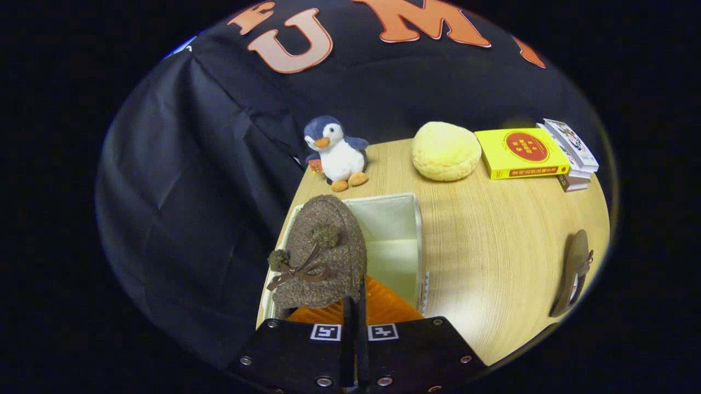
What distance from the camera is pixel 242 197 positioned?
797 millimetres

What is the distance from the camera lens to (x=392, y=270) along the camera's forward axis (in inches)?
12.08

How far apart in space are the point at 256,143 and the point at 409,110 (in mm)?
697

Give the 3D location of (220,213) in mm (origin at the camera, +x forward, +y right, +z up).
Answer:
(614, -581, -44)

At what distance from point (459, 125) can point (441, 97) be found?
128 mm

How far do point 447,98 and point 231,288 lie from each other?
1.134 meters

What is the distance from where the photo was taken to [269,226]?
0.922 m

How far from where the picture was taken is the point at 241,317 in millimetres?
511

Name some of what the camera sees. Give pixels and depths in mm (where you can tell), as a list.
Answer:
- open white storage box (415, 241)
- fuzzy brown shoe (323, 251): 126 mm
- wooden table (493, 246): 270 mm

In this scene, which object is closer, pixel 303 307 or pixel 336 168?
pixel 303 307

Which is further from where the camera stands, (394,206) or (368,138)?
(368,138)

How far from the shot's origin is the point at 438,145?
1.084 ft

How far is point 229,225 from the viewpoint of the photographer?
2.110 ft

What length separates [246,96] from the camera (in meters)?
0.554

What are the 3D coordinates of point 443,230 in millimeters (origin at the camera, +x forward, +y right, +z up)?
(336, 179, -62)

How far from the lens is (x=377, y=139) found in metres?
0.674

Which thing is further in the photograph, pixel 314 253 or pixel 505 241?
pixel 505 241

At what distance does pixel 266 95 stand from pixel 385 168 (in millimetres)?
645
